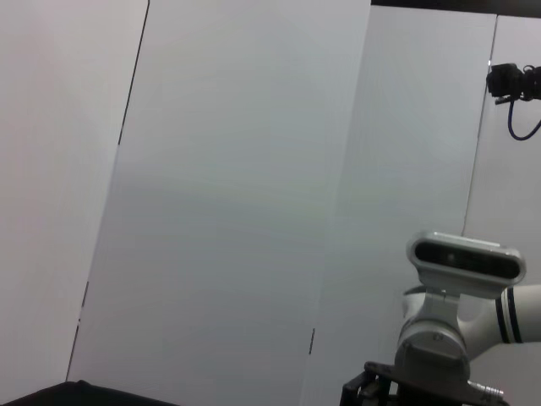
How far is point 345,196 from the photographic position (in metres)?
1.454

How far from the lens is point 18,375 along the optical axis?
2.468 feet

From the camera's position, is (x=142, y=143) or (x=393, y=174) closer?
(x=142, y=143)

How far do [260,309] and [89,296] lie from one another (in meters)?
0.292

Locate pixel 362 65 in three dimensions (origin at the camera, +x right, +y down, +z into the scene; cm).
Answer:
(28.4, -41.2, 152.0)

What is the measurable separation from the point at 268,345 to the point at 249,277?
11.5 centimetres

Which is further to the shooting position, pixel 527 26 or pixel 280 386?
pixel 527 26

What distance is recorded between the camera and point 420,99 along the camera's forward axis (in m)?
1.465

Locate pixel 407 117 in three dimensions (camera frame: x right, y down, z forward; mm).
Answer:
(403, -248, 1462)

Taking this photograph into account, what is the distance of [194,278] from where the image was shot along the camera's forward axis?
86.7 centimetres

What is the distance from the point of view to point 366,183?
1.448 meters

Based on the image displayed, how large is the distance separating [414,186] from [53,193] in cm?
98.3

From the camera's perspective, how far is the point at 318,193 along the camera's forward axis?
871mm

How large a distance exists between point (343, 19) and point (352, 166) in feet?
1.997

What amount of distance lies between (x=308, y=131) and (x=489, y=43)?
86.6cm

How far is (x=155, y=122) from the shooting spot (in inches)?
35.63

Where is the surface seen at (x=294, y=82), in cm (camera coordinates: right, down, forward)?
(5.1, -21.4, 89.7)

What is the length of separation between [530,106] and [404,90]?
0.336 m

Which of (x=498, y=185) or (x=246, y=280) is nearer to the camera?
(x=246, y=280)

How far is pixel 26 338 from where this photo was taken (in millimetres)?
757

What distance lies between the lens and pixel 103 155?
33.83 inches
